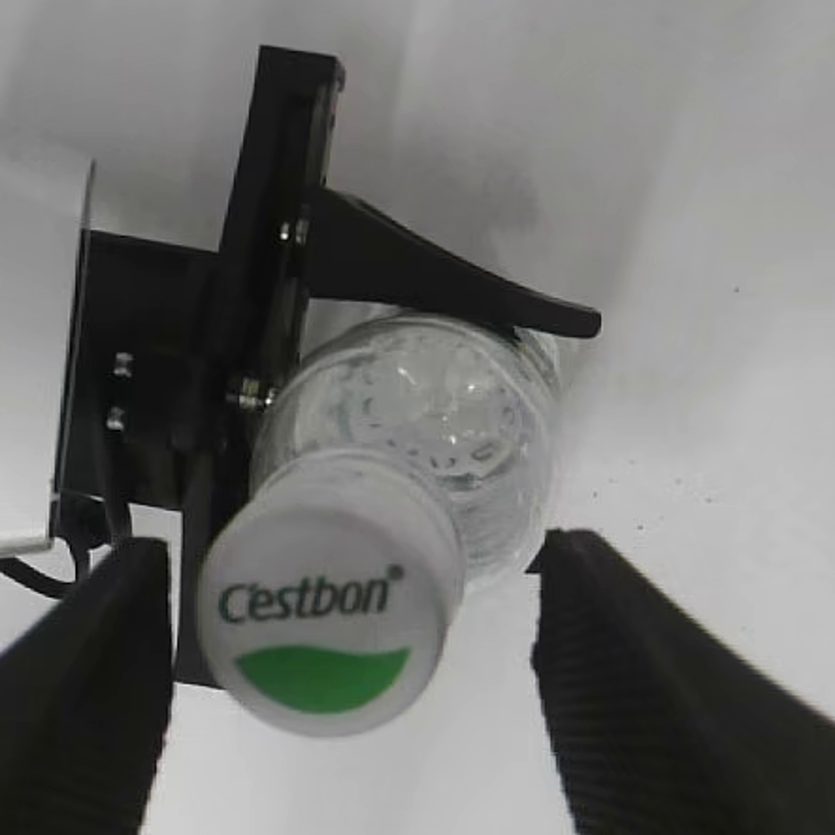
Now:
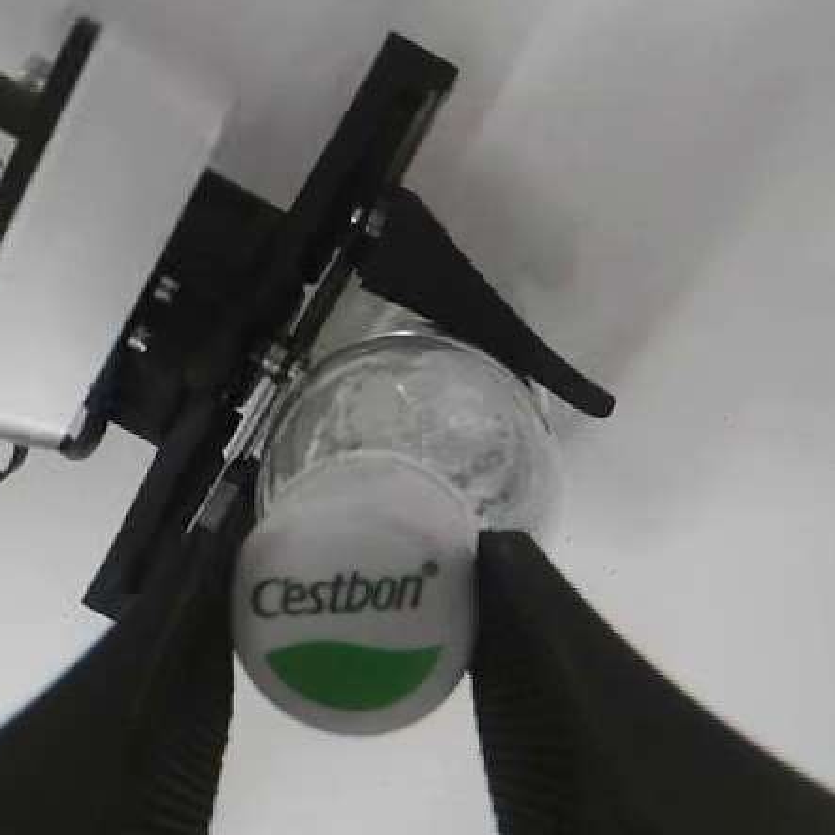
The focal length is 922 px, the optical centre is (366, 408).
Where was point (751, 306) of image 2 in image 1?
[721, 176]
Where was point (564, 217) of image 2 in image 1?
[507, 158]
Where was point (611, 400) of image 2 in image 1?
[596, 316]
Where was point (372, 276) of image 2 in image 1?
[314, 282]
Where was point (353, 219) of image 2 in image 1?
[283, 235]
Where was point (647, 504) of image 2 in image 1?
[688, 407]
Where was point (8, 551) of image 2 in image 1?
hidden
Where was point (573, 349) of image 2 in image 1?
[562, 281]
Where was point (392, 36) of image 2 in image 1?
[262, 50]
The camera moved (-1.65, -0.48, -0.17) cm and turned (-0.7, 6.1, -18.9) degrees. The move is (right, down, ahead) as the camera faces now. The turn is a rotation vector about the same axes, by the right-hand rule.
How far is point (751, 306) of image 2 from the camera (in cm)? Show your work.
Same point in image 1: (721, 176)
Lens distortion: small
With the camera's turn undone = (721, 176) rotated by (0.7, -6.1, 18.9) degrees = (670, 281)
Disparity in x = 670 - 751 = -81 px
Pixels from centre = 670 - 366 = 304 px
Depth = (focal length * move right - pixels from centre * move ahead) / disparity = (922 * (-1.65) - 304 * (-0.17)) / (-81) = (-1521.3 - (-51.68)) / (-81) = -1469.62 / (-81) = 18.1 cm
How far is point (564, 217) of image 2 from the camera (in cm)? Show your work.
Same point in image 1: (507, 158)
Lens distortion: small
With the camera's turn undone = (507, 158) rotated by (0.7, -6.1, 18.9) degrees = (484, 193)
Disparity in x = 484 - 564 = -80 px
Pixels from centre = 484 - 366 = 118 px
Depth = (focal length * move right - pixels from centre * move ahead) / disparity = (922 * (-1.65) - 118 * (-0.17)) / (-80) = (-1521.3 - (-20.06)) / (-80) = -1501.24 / (-80) = 18.8 cm
